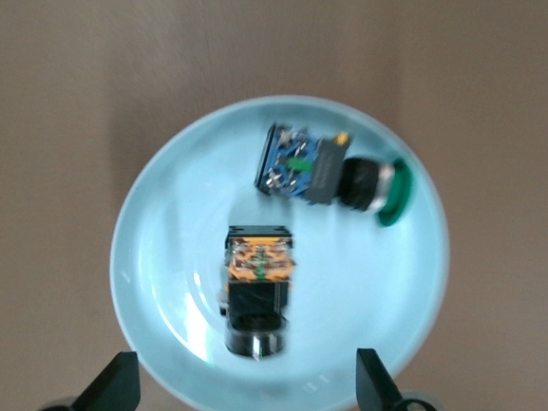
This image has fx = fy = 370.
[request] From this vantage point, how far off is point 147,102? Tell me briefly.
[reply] 7.7 in or so.
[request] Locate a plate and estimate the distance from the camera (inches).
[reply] 170,225, 8.0 in
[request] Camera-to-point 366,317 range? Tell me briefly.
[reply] 9.1 in or so.
